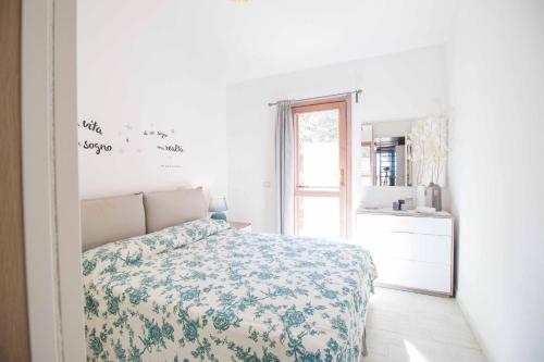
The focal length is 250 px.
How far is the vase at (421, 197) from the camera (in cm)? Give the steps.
Opposite edges: (421, 185), (420, 207)
Physical span ~ 24.6 cm
Apparent span = sqrt((421 - 420)**2 + (207 - 185)**2) = 22 px
Distance from the camera = focal length * physical span / apparent span = 250 * 24.6 / 22 = 279.5 cm
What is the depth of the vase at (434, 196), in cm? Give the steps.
Opposite edges: (435, 183), (436, 211)
Physical span ~ 30.6 cm
Apparent span = sqrt((436 - 435)**2 + (211 - 183)**2) = 28 px
Distance from the camera = focal length * physical span / apparent span = 250 * 30.6 / 28 = 273.2 cm
